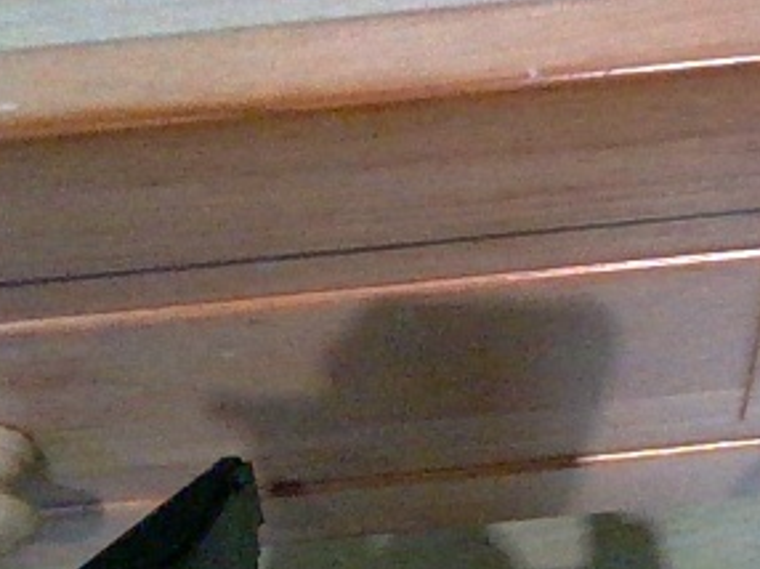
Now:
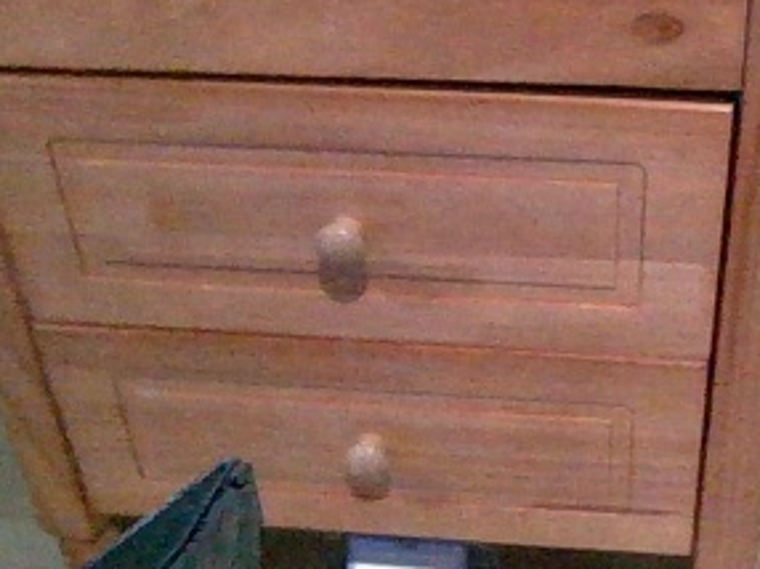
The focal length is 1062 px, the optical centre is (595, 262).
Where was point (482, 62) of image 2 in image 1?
out of view
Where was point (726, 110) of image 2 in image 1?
out of view
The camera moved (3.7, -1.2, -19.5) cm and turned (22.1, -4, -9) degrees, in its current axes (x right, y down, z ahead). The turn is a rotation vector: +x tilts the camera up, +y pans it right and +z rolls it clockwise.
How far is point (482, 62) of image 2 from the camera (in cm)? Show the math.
In image 1: out of view, so can't triangulate
Depth by eye ~ 47.9 cm
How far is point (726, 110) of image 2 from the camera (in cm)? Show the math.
In image 1: out of view, so can't triangulate
Depth by eye ~ 48.4 cm
